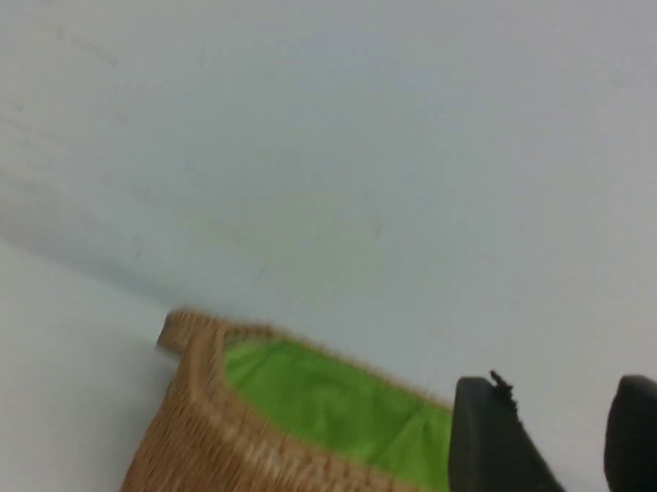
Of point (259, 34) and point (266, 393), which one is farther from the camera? point (259, 34)
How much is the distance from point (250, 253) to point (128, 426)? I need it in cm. 23.0
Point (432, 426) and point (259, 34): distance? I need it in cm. 36.4
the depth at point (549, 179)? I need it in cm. 64.0
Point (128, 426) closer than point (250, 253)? yes
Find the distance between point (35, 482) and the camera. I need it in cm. 37.6
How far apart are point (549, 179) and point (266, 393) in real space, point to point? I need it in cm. 35.6
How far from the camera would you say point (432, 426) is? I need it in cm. 49.9
